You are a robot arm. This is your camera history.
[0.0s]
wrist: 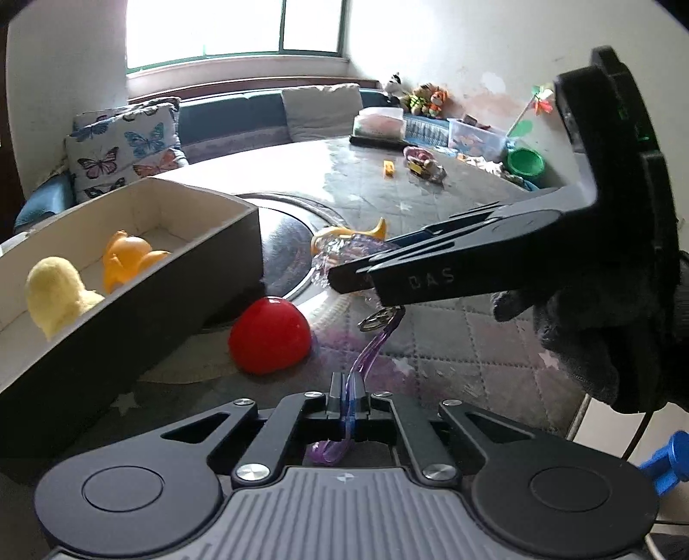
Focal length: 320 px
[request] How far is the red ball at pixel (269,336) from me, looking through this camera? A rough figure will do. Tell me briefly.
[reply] Somewhere near 8 in.
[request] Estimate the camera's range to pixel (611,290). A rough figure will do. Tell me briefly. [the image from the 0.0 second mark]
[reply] Somewhere near 4 in.
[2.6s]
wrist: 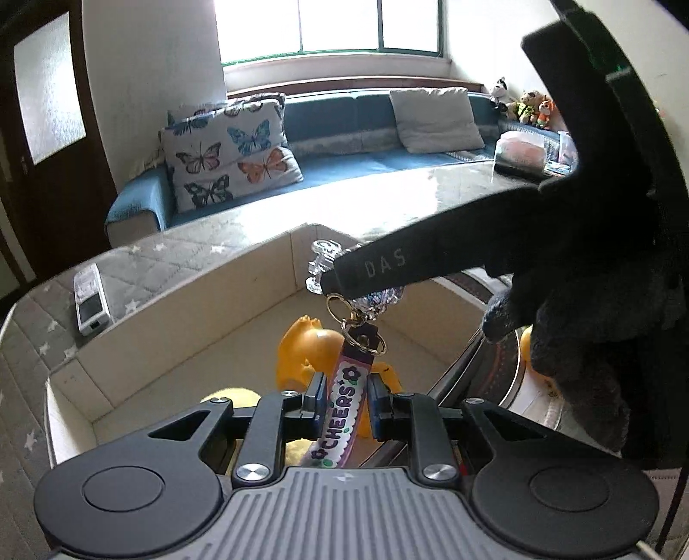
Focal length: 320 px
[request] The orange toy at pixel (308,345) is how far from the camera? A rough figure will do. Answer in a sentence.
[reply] I'd estimate 8 in.
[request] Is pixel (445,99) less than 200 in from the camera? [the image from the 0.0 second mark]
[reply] Yes
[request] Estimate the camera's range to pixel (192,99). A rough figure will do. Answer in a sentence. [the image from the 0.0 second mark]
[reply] That's 61 in.
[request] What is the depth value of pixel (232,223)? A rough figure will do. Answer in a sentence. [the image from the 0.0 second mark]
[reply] Its depth is about 9 in.
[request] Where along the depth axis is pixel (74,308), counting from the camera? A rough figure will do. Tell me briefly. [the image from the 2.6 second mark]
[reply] Estimated at 13 in.
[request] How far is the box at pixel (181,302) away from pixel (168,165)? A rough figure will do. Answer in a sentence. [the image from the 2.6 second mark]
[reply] It's about 56 in.
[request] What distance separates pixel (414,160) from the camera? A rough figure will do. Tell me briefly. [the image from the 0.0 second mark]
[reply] About 22 in.
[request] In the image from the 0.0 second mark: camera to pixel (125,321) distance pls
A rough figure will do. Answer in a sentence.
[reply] That's 6 in.
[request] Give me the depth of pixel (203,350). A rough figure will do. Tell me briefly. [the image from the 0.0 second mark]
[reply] Roughly 9 in from the viewpoint.
